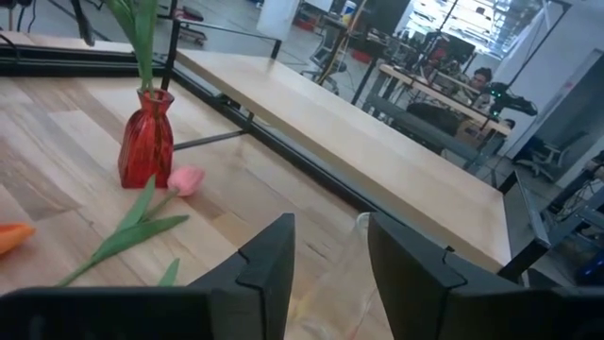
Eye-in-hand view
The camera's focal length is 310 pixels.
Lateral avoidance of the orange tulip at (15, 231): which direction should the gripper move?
right

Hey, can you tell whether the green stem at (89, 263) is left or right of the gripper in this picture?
left

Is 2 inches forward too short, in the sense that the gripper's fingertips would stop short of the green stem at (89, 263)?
Yes

